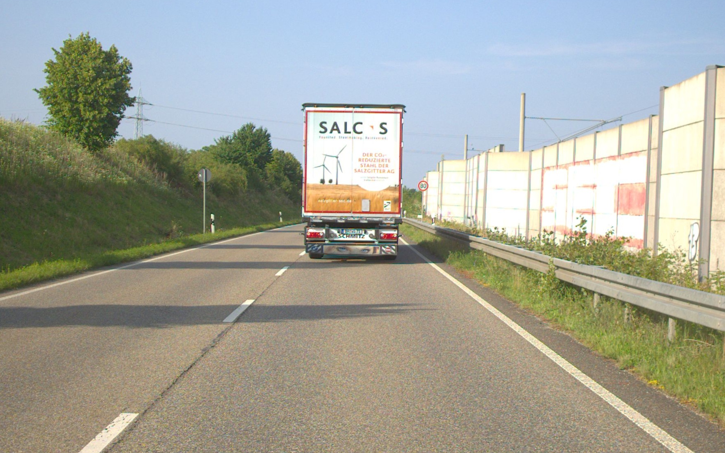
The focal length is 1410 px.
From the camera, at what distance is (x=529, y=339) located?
1613cm

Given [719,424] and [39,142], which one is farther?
[39,142]

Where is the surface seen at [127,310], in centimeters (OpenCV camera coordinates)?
(-313, 112, 1878)

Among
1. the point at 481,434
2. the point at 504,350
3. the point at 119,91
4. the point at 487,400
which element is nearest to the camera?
the point at 481,434

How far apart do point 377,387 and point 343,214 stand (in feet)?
76.8

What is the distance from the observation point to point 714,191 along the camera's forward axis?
28591 millimetres

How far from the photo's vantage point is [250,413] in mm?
10100

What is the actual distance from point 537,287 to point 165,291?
631 centimetres

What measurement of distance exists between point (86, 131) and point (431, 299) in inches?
2044

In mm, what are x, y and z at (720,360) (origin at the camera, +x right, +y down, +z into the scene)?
(3187, 1182, 12565)

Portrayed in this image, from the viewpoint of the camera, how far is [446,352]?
1450cm

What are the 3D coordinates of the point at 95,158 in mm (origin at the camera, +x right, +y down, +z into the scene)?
(-12054, -3073, 63719)

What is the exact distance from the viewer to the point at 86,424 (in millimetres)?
9391

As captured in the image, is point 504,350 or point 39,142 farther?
point 39,142

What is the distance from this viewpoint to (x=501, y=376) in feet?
41.6

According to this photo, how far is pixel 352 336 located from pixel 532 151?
212ft

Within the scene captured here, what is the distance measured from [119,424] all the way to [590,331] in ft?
26.0

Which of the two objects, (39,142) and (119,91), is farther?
(119,91)

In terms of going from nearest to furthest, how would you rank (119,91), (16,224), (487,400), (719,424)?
(719,424)
(487,400)
(16,224)
(119,91)

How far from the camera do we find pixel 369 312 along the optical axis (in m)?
19.7

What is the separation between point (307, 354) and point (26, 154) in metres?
38.4

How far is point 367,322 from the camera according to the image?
18.1m

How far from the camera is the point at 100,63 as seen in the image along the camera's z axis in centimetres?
7113
